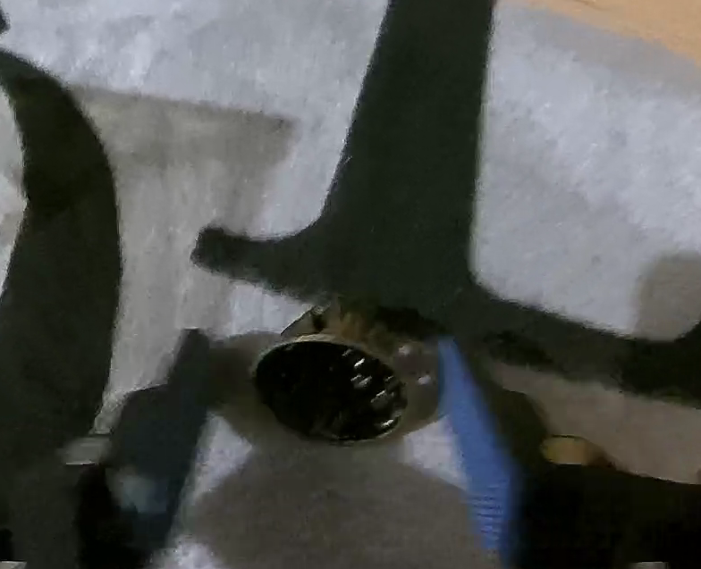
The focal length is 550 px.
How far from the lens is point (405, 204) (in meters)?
0.152

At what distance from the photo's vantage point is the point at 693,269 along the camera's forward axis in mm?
151

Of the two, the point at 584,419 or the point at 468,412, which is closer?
the point at 468,412

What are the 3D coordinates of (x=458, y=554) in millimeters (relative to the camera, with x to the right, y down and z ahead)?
(24, 62, 112)

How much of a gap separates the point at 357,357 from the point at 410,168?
71 mm

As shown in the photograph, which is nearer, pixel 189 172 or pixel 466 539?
pixel 466 539

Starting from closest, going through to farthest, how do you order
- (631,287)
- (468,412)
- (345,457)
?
(468,412), (345,457), (631,287)

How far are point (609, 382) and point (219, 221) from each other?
0.113 meters

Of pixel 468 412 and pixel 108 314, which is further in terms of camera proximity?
pixel 108 314

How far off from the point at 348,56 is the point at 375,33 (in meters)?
0.016

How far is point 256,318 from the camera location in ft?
0.435

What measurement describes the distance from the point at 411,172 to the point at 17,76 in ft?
0.462

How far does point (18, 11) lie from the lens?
6.79 inches

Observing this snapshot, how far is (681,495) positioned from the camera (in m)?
0.068

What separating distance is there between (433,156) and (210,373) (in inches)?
3.79

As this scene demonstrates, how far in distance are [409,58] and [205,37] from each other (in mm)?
72

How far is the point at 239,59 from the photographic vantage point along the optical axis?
0.170m

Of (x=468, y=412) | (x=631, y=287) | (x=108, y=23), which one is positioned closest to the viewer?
(x=468, y=412)

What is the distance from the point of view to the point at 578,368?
0.443 ft

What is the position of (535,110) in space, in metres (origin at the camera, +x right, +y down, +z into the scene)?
(0.062, -0.057, 0.170)

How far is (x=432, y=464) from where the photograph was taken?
12.1cm

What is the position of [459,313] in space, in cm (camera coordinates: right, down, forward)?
(2.8, 0.8, 13.9)

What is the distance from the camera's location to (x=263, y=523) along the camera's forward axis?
11.1 centimetres
